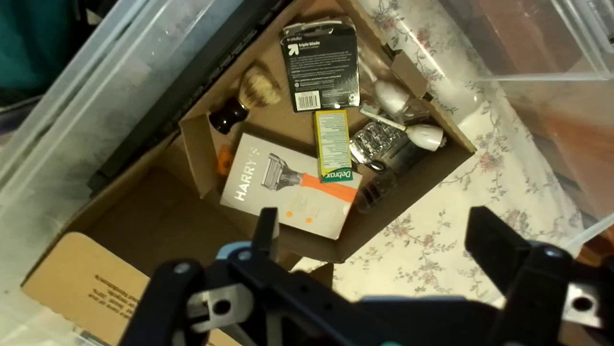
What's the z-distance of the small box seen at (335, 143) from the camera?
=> About 19.7 inches from the camera.
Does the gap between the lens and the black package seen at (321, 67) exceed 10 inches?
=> yes
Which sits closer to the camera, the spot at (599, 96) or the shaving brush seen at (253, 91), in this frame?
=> It looks like the spot at (599, 96) is nearer.
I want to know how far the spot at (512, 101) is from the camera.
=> Somewhere near 20.3 inches.
